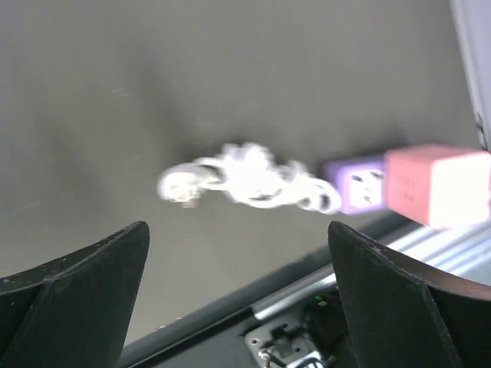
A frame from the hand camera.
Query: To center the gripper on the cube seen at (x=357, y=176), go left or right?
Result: right
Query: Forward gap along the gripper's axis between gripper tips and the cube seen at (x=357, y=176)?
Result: 11.9cm ahead.
